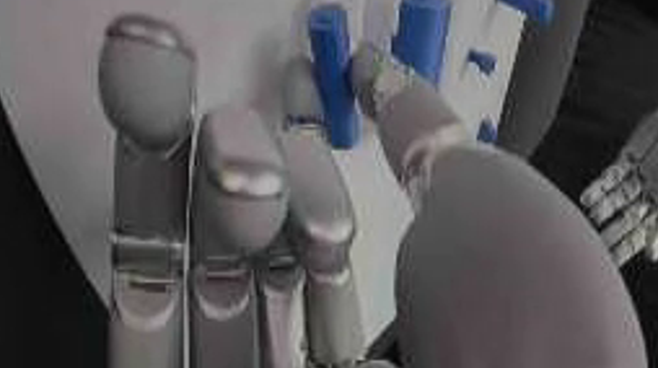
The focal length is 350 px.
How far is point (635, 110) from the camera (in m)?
1.320
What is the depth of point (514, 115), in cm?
46.6
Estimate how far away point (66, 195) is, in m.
0.093
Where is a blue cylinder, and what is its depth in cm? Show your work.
Location: (418, 42)
Edge pixels: (396, 30), (443, 37)
Apparent size = √((443 − 396)² + (37 − 30)²) = 48 px
Actual size ≈ 2.3 cm
Distance from the camera = focal length × actual size ÷ apparent size = 350 × 2.3 ÷ 48 = 16.8 cm
